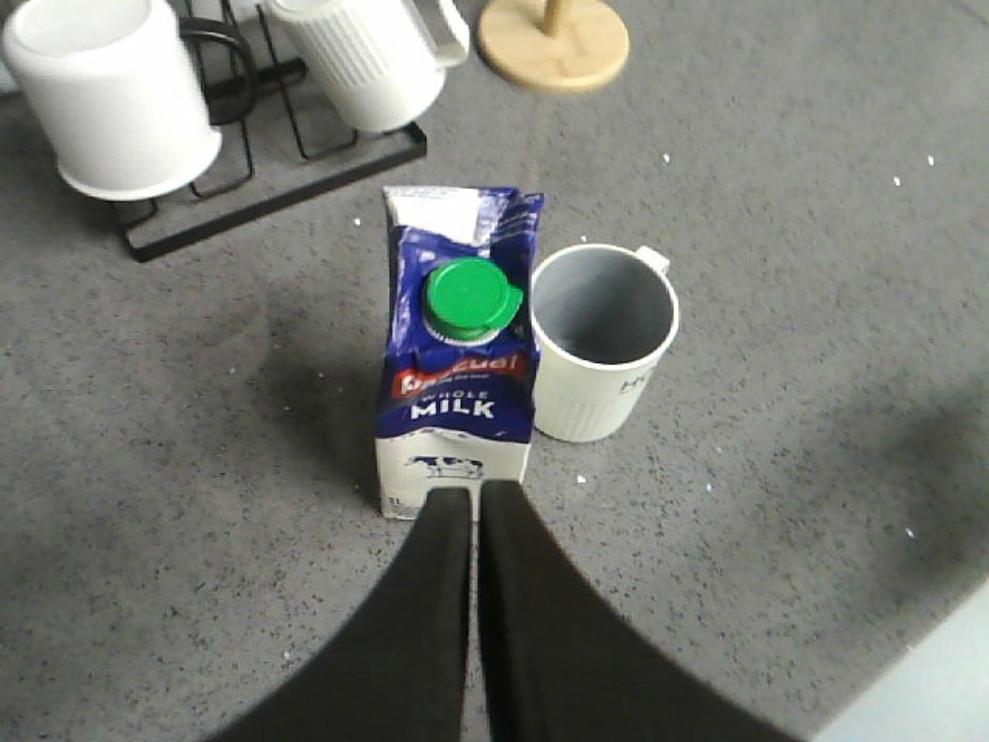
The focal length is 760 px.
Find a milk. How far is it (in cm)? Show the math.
Pixel: (455, 371)
Edges: (385, 351), (537, 356)
Apparent size = sqrt((537 - 385)**2 + (356 - 351)**2) = 152 px
True size ~ 6.0 cm
Depth = focal length * true size / apparent size = 760 * 6.0 / 152 = 30.0 cm
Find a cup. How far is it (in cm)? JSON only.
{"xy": [601, 340], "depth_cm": 48.2}
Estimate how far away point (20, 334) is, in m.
0.48
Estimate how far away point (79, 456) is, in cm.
44.1
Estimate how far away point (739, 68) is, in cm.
64.8
